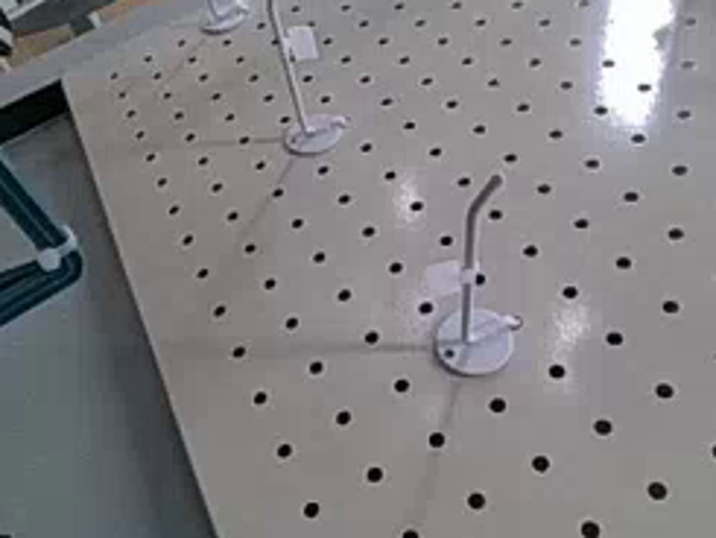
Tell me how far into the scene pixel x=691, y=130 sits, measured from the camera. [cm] 33
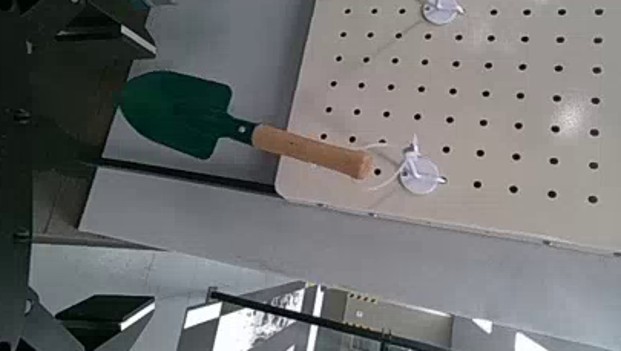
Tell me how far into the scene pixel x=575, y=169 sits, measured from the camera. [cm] 27
